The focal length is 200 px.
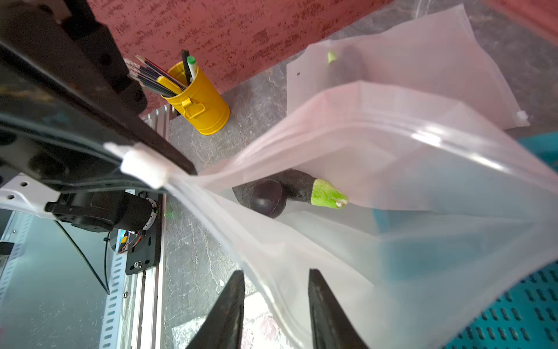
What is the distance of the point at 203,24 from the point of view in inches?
17.17

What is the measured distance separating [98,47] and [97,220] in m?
0.296

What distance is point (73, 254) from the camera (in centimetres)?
44.9

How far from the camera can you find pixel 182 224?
0.387 meters

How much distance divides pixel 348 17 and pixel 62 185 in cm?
62.7

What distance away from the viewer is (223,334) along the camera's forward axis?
6.3cm

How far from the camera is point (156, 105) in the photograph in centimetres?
56.8

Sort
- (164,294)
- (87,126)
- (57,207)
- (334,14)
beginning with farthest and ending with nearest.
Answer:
1. (334,14)
2. (164,294)
3. (57,207)
4. (87,126)

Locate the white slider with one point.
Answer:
(145, 169)

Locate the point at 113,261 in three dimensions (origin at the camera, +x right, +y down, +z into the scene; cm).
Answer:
(-33.5, 17.5, 40.4)

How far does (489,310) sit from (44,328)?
2.393ft

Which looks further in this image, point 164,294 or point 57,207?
point 164,294

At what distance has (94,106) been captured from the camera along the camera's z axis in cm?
6.9

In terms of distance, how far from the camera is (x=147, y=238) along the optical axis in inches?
15.35

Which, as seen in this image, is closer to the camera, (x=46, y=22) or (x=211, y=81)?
(x=46, y=22)

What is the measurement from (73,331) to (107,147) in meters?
0.528

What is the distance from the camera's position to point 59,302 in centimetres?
40.5

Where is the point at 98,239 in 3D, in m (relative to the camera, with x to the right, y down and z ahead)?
(-0.402, 0.146, 0.443)
